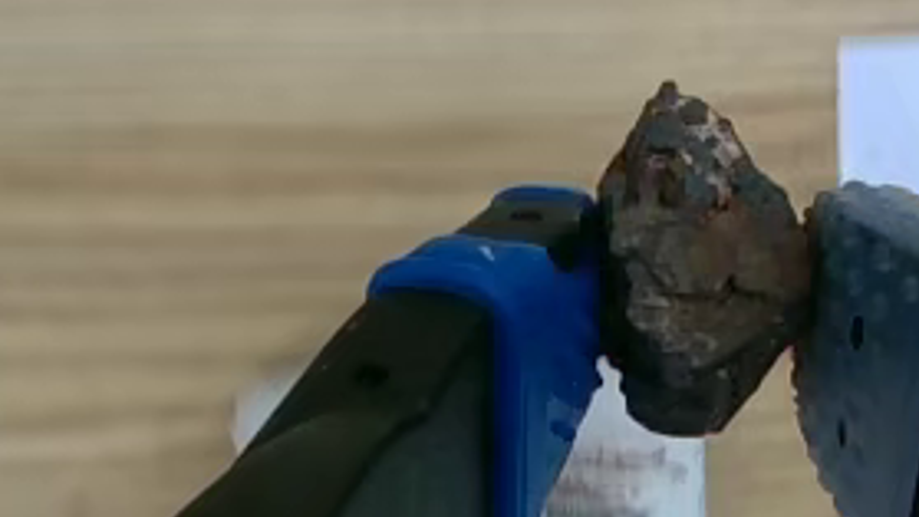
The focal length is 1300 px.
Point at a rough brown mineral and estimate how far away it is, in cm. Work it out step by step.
Position in the image: (709, 261)
Opposite edges: (703, 102), (711, 432)
Size in pixels = √((711 - 703)² + (432 - 102)²) = 330 px
Physical size ≈ 3.7 cm
Depth = focal length × physical size / size in pixels = 1300 × 3.7 / 330 = 14.6 cm
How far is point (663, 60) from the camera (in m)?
0.18
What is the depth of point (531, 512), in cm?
13.3
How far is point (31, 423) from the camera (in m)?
0.17
